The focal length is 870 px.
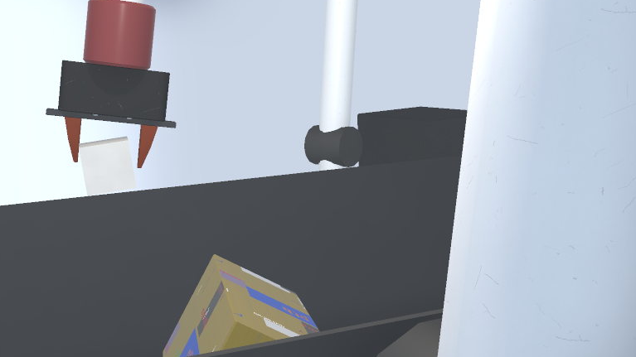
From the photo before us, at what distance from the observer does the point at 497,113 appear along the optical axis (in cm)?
30.2

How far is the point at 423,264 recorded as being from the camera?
87.4cm

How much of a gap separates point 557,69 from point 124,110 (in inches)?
26.30

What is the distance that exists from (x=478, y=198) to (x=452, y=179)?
57.1cm

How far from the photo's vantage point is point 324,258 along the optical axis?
827mm

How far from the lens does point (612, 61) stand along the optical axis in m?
0.282

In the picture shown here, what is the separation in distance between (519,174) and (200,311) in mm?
403

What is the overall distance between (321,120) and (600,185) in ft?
3.048

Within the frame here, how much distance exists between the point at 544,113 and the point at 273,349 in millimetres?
159

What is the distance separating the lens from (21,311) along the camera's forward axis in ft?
2.352

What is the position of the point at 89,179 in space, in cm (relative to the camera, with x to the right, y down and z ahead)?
(-23.2, 0.1, 88.3)

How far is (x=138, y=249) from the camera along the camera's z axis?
750 millimetres

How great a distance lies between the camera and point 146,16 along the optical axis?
87.7cm

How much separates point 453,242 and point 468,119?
0.151 ft

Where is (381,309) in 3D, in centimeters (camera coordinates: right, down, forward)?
(6.2, 12.9, 86.1)

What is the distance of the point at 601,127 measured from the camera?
0.933 feet

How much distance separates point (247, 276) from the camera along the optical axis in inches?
27.38

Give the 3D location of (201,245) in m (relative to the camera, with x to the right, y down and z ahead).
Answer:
(-0.104, 0.060, 0.774)
